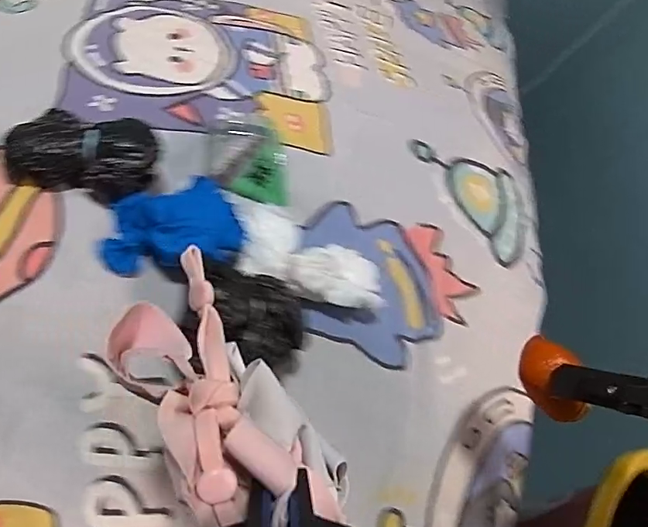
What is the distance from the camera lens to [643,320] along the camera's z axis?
2.351 ft

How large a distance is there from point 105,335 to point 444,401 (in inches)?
9.84

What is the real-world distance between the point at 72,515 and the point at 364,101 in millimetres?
468

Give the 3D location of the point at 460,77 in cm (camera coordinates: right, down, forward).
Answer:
(20.4, -28.4, 65.8)

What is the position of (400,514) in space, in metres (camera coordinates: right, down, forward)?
(0.055, 0.165, 0.287)

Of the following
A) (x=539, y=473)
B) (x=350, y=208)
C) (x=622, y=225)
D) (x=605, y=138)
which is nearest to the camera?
(x=350, y=208)

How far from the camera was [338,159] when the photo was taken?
43.7 cm

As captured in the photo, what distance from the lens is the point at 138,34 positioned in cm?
42.0

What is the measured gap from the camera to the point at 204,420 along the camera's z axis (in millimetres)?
126

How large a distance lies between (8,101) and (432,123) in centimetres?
44.2

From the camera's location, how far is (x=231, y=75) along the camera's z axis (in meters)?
0.438

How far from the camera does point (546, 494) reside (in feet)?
2.321

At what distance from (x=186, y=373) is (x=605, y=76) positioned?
1499 millimetres

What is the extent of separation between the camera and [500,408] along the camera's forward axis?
1.237ft

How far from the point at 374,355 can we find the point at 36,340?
9.07 inches

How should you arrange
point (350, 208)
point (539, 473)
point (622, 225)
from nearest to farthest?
point (350, 208)
point (539, 473)
point (622, 225)

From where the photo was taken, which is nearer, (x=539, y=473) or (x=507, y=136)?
(x=507, y=136)

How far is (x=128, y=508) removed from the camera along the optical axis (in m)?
0.213

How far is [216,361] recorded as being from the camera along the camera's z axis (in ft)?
0.454

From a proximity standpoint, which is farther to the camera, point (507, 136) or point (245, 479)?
point (507, 136)

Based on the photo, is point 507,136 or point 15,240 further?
point 507,136

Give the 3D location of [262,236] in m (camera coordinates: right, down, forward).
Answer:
(-0.042, -0.019, 0.325)

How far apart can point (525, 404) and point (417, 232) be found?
0.188 metres
